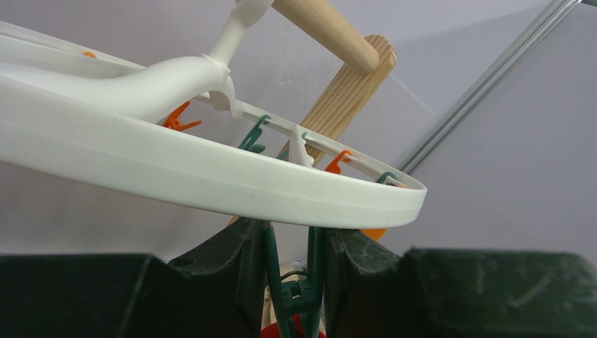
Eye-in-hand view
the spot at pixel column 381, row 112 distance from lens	646 mm
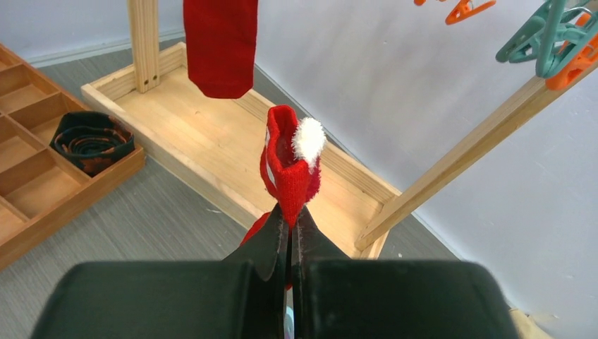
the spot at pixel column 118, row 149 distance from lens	445 mm
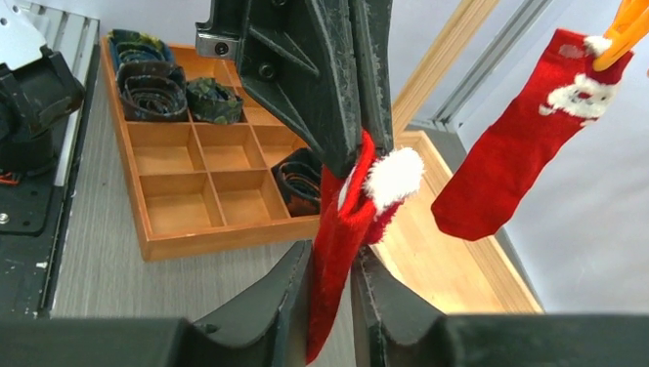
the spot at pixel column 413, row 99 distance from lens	642 mm
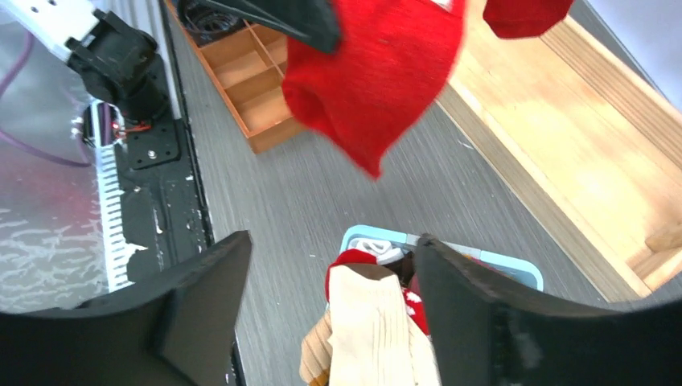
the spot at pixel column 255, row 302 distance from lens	426 mm
